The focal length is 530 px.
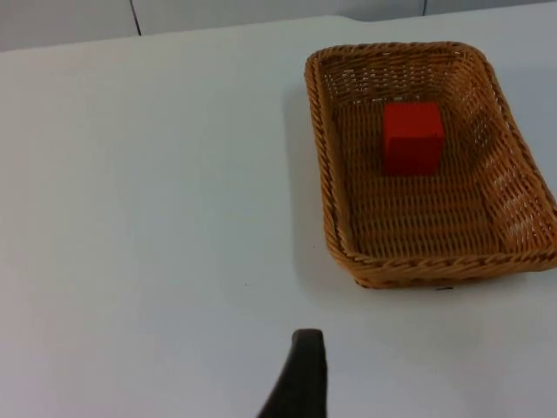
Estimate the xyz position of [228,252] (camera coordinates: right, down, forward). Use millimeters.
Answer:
(-49, 31, 490)

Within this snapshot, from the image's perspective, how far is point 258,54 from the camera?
0.70 meters

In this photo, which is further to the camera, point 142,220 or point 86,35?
point 86,35

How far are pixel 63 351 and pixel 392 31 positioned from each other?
0.56 meters

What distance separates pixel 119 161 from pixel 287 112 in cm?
19.5

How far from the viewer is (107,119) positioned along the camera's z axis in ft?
2.04

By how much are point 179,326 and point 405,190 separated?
243 millimetres

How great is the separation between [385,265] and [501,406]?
132 mm

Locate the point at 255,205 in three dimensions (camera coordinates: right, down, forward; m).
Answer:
(-0.026, -0.013, 0.526)

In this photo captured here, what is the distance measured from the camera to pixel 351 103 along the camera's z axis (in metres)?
0.60

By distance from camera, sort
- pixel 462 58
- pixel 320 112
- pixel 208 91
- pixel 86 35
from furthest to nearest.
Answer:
pixel 86 35 > pixel 208 91 > pixel 462 58 > pixel 320 112

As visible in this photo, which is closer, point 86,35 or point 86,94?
point 86,94

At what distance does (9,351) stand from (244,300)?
0.632ft

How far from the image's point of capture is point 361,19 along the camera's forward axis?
0.76m

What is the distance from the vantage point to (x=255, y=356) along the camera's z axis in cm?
42.4

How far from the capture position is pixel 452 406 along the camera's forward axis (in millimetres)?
394

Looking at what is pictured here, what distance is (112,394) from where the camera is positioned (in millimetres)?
409

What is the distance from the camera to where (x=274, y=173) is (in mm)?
555

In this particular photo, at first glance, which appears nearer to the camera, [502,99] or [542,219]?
[542,219]

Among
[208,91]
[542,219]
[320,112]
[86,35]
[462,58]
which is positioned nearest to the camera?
[542,219]

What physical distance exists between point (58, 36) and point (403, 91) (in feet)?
1.52

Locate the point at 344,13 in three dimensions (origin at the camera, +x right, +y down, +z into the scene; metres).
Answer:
(0.087, -0.288, 0.754)

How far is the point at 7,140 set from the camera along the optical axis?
0.60 m
